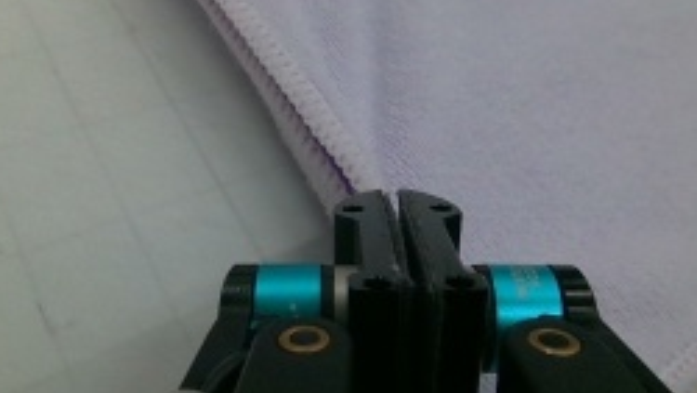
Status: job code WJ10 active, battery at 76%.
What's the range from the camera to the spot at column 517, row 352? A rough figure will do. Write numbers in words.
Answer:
Seven centimetres
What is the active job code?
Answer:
The active job code is WJ10.
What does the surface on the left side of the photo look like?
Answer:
It is a flat, pale grey surface with faint lines across it.
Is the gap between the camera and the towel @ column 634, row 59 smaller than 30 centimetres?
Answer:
Yes
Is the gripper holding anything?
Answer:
Its jaws are close together at the edge of the cloth, but it isn't clear whether they have hold of it.
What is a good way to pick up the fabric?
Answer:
Pinch it gently by an edge.
